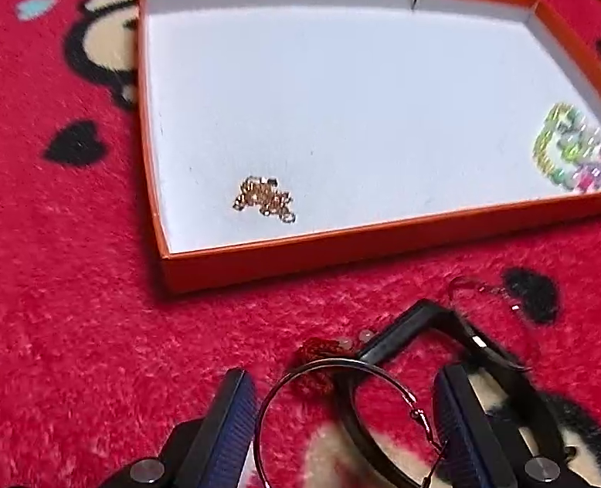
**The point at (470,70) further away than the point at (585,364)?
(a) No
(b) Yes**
(b) Yes

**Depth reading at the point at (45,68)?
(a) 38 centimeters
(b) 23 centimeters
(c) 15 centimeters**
(b) 23 centimeters

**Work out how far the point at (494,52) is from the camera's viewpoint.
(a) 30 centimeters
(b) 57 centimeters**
(a) 30 centimeters

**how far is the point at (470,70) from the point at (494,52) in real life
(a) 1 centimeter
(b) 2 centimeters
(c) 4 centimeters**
(c) 4 centimeters

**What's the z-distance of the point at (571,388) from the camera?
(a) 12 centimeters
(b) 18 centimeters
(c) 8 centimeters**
(b) 18 centimeters

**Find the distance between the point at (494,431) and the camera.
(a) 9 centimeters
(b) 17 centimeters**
(a) 9 centimeters

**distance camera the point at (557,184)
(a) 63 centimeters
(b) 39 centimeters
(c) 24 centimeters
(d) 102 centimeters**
(c) 24 centimeters

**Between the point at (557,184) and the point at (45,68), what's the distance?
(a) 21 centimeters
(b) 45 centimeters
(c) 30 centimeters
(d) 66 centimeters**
(c) 30 centimeters

